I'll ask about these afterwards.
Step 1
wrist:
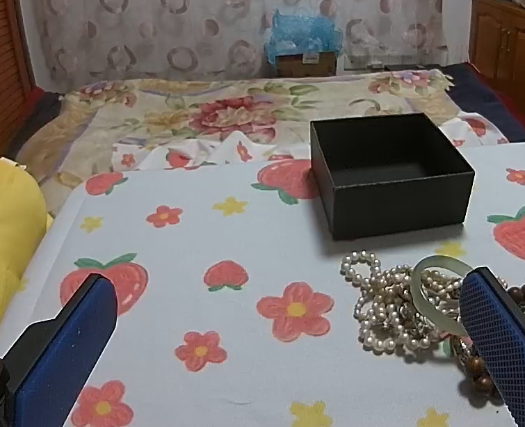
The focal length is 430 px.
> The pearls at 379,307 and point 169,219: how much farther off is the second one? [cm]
11.9
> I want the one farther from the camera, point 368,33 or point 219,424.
point 368,33
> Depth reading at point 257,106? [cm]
130.8
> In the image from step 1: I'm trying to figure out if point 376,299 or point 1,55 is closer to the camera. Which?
point 376,299
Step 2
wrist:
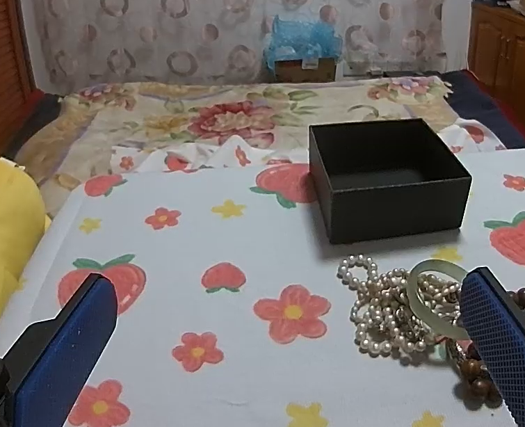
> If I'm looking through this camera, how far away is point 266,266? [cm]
35.5
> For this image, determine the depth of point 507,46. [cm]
175.4
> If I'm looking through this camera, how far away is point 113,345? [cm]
29.2
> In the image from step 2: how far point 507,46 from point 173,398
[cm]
217.1
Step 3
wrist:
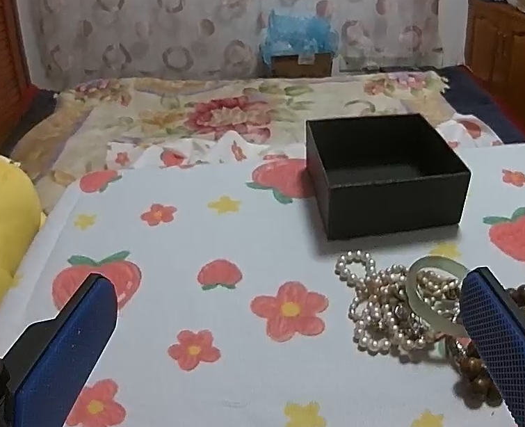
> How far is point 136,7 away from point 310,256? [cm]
201.6
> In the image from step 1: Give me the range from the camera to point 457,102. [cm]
126.6
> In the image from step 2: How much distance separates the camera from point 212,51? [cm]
209.3
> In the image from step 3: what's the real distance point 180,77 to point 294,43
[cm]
62.9
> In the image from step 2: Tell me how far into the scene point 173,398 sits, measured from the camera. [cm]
25.7
